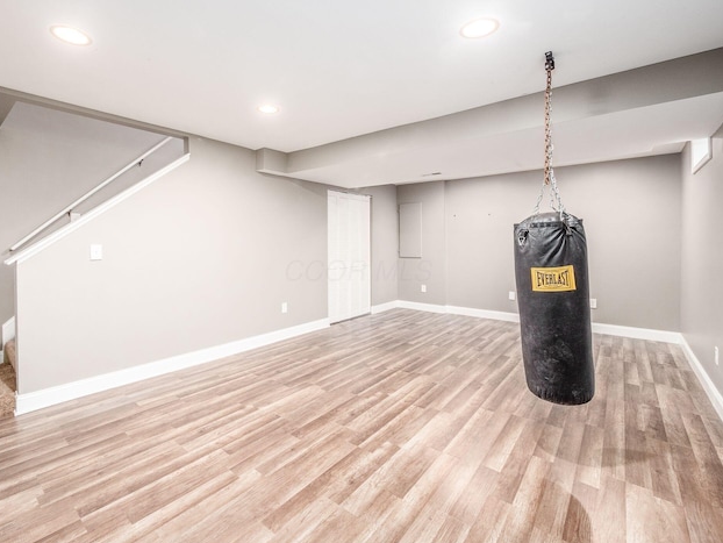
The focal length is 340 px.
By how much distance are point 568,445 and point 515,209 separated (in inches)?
158

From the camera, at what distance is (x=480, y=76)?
7.74 ft

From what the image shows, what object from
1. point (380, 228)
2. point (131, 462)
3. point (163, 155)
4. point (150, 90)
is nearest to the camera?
point (131, 462)

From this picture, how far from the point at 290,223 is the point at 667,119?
153 inches

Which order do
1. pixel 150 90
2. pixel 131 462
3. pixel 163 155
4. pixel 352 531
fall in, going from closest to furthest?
pixel 352 531, pixel 131 462, pixel 150 90, pixel 163 155

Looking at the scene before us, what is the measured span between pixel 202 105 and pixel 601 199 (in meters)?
5.02

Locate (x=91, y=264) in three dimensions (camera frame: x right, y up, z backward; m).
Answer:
(-2.36, 0.06, -2.97)

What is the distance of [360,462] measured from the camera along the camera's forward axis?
79.4 inches

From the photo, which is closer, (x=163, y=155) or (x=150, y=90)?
(x=150, y=90)

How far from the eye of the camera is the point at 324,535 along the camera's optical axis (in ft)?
4.96

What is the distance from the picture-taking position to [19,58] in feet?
6.76

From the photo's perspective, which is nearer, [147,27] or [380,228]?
[147,27]

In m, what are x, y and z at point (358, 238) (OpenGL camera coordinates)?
(-0.05, 0.57, -5.96)

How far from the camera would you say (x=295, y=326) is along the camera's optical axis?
189 inches

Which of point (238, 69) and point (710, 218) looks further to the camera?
point (710, 218)

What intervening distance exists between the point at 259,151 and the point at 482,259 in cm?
387

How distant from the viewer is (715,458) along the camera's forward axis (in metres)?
2.03

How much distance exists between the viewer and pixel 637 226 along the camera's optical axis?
4543 mm

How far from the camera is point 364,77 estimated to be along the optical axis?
7.76ft

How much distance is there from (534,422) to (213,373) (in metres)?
2.86

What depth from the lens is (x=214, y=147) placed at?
376cm

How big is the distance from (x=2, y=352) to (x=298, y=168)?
3590 mm

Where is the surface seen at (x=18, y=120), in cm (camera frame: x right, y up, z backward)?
(-341, 150, -336)
